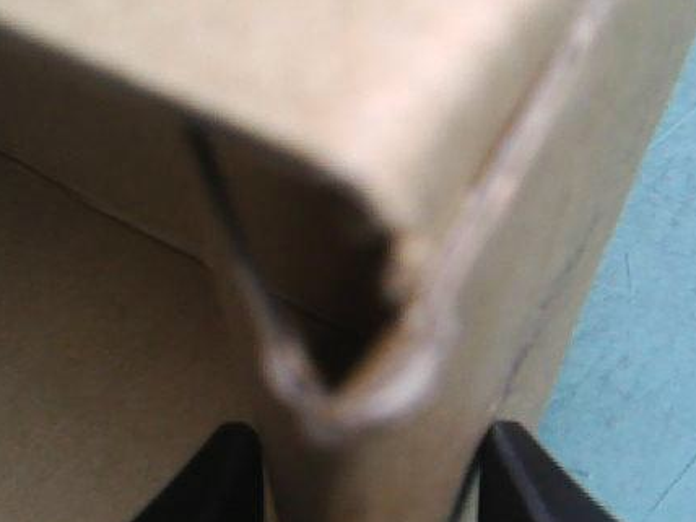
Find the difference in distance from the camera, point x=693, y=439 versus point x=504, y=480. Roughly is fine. 0.13 m.
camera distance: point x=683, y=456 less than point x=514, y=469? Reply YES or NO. NO.
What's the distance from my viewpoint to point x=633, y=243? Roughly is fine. 0.26 m.
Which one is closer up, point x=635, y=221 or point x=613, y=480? Point x=613, y=480.
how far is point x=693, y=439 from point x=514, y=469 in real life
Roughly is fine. 0.15 m.
